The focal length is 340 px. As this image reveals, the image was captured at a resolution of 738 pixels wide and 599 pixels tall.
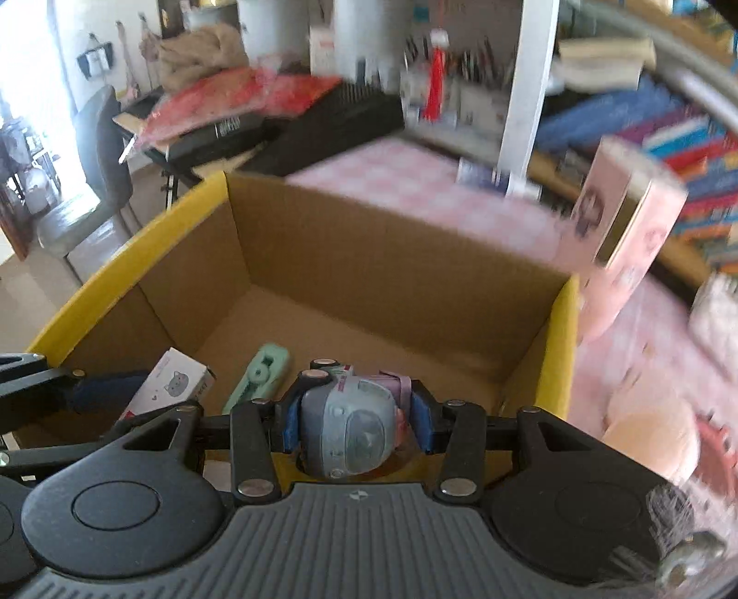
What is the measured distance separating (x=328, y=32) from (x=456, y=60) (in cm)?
28.8

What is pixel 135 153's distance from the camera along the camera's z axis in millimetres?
557

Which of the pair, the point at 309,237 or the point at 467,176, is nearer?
the point at 309,237

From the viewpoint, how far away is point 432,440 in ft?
0.304

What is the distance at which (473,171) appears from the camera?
1.335 ft

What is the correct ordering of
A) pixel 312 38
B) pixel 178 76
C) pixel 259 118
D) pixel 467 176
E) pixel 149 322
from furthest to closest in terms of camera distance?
1. pixel 178 76
2. pixel 312 38
3. pixel 259 118
4. pixel 467 176
5. pixel 149 322

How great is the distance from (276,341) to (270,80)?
575 mm

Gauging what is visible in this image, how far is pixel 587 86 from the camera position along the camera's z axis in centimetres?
29.4

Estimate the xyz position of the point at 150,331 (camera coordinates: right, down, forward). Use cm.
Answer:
(-14.1, 1.7, 20.6)

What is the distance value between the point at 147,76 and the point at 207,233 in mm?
2395

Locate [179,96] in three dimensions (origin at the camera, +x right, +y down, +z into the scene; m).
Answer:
(-0.432, -0.514, 0.647)

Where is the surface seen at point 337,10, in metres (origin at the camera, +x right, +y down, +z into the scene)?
(-0.036, -0.581, 0.490)

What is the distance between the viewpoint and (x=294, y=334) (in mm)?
274

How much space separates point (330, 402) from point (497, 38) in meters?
0.747

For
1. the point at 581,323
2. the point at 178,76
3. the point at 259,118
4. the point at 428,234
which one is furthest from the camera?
the point at 178,76

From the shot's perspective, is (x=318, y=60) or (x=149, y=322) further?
(x=318, y=60)

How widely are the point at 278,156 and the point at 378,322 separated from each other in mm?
312

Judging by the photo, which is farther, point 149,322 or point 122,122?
point 122,122

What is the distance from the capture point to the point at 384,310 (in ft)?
0.797

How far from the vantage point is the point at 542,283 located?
0.163 meters

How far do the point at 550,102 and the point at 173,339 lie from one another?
1.820 ft

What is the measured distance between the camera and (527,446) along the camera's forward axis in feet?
0.219

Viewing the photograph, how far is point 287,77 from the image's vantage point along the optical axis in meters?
0.586
